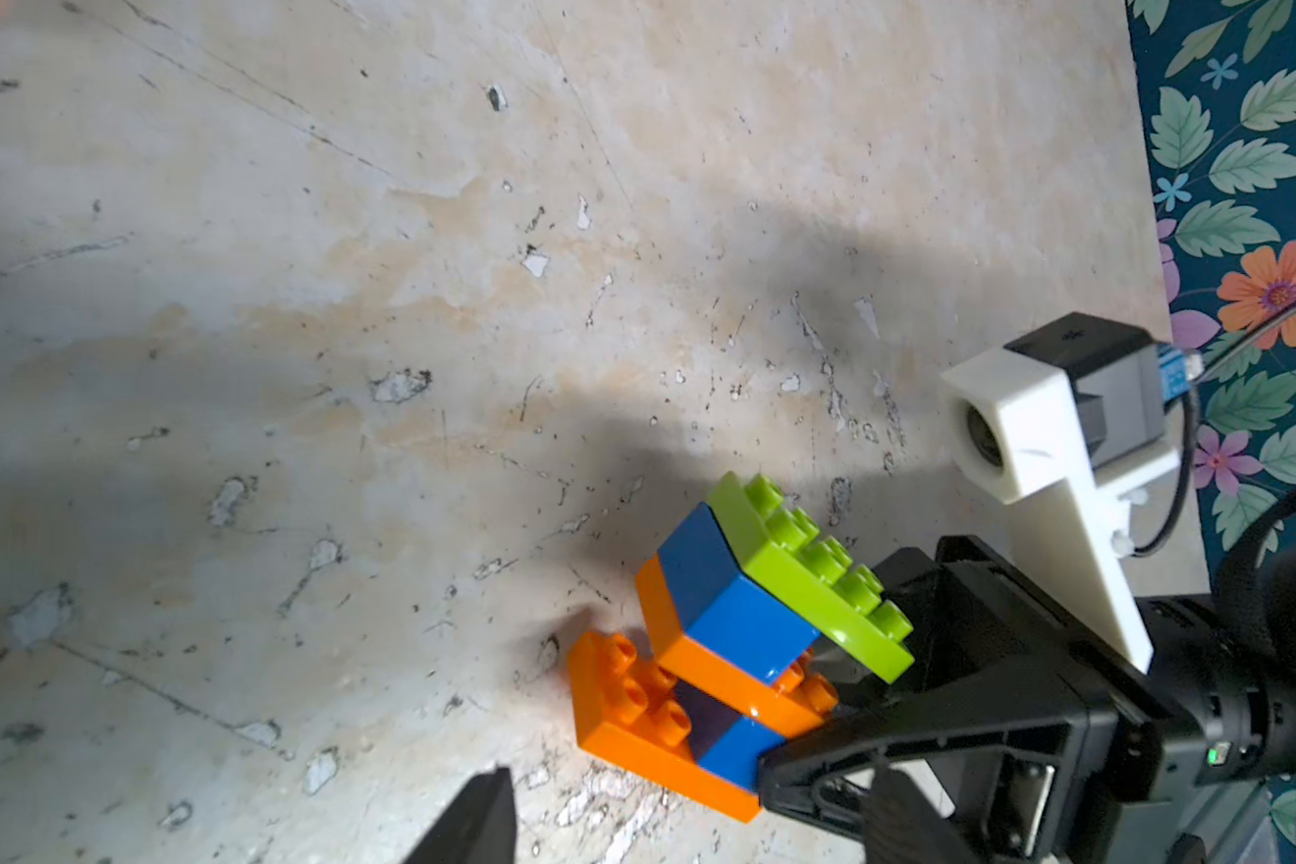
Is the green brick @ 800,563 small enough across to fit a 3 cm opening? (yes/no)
yes

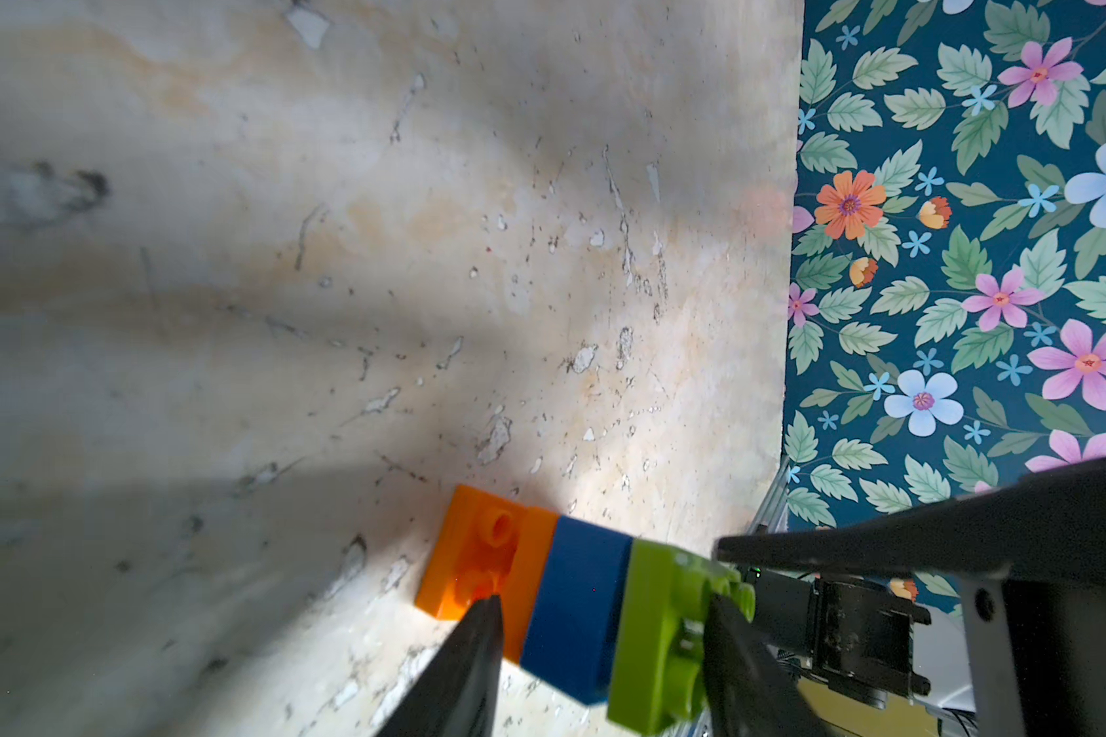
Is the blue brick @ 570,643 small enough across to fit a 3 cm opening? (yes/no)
yes

